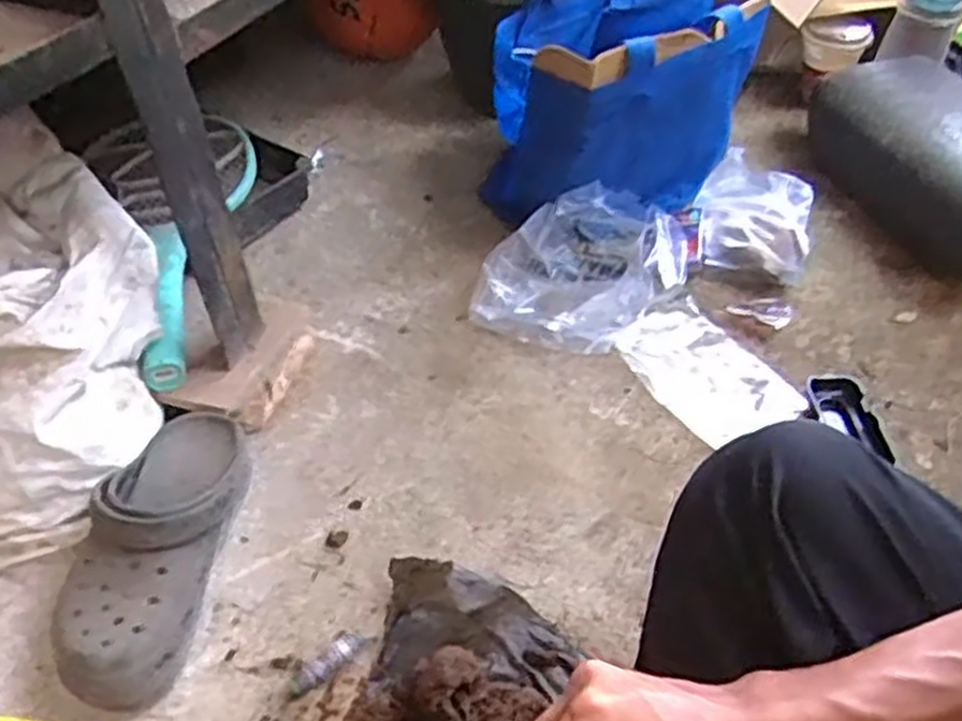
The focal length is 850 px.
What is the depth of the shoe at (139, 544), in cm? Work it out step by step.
Edges: (200, 412), (94, 706)
True span parallel to the image plane: about 24.4 cm
Apparent span = sqrt((200 - 94)^2 + (706 - 412)^2) = 313 px
Distance = focal length * true span / apparent span = 850 * 24.4 / 313 = 66.3 cm
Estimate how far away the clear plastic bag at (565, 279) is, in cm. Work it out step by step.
Edges: (477, 278), (687, 276)
True span parallel to the image plane: about 22.3 cm
Apparent span = sqrt((687 - 477)^2 + (278 - 276)^2) = 210 px
Distance = focal length * true span / apparent span = 850 * 22.3 / 210 = 90.3 cm
